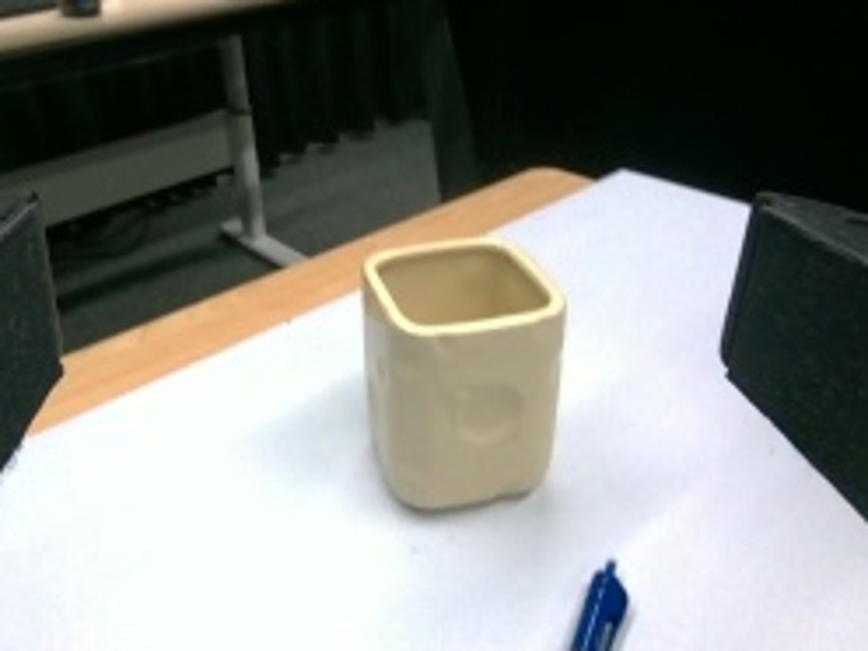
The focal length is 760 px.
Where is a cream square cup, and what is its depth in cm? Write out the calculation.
Position in the image: (463, 302)
Edges: (461, 239), (472, 501)
Apparent size = √((472 − 461)² + (501 − 239)²) = 262 px
True size ≈ 12.8 cm
Distance from the camera = focal length × true size / apparent size = 760 × 12.8 / 262 = 37.1 cm
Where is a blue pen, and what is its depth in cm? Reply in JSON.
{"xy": [607, 600], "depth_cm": 31.2}
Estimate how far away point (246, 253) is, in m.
2.057
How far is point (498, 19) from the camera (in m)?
1.409
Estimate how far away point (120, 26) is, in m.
1.195
